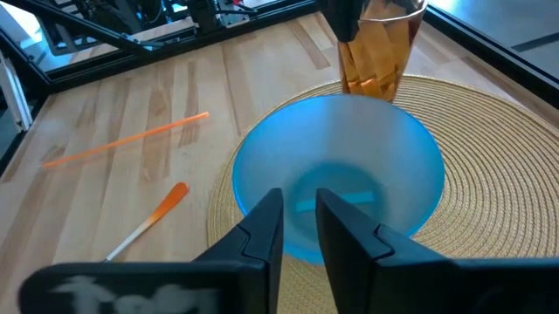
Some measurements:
The off-center distance of the thin orange utensil at pixel (179, 191) from the gripper centerline is 5.1 inches to the left.
The off-center distance of the light blue bowl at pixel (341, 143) from the gripper centerline is 2.3 inches to the right.
The off-center distance of the round woven placemat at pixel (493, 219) from the gripper centerline is 7.0 inches to the right.
